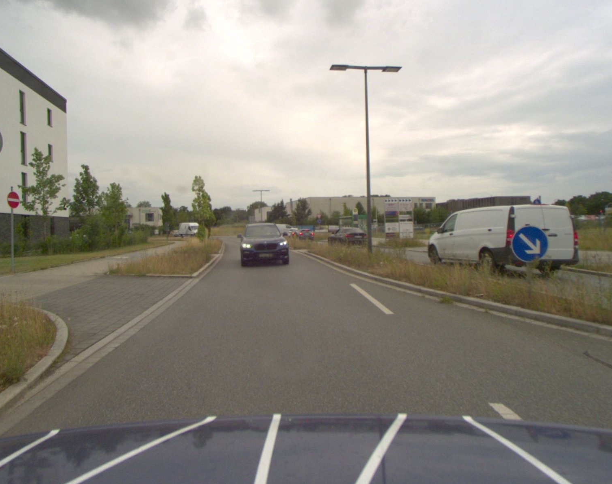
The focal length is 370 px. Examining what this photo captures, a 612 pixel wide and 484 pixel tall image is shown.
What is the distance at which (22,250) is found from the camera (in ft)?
64.8

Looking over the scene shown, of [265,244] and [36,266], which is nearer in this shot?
[265,244]

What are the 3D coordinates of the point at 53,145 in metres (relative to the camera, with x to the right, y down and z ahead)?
(-23.45, -8.90, 32.10)

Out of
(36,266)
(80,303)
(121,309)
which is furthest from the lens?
(36,266)

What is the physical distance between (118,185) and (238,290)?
38332 mm

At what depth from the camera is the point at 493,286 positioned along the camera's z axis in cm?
753

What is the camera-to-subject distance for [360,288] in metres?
9.17

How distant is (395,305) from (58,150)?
3665cm

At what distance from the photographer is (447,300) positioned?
23.4 ft

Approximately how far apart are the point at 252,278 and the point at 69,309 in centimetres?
526

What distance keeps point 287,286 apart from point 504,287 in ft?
16.3

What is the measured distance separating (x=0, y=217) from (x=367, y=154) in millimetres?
25756

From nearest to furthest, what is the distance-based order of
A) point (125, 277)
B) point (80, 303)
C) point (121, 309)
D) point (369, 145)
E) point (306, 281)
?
point (121, 309) < point (80, 303) < point (306, 281) < point (125, 277) < point (369, 145)

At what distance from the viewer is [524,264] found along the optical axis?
6.24 m

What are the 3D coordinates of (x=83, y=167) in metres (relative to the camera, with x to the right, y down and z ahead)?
(-17.66, -5.82, 27.70)

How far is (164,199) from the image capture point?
56.9 m

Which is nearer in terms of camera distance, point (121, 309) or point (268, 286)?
point (121, 309)

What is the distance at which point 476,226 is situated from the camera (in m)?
11.1

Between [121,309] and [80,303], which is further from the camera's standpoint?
[80,303]

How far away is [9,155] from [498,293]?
31667 mm

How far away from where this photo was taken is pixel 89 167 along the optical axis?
2792 cm

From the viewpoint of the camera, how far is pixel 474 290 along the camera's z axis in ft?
22.8

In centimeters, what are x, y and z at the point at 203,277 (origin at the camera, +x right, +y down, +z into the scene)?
(-346, 118, 1213)
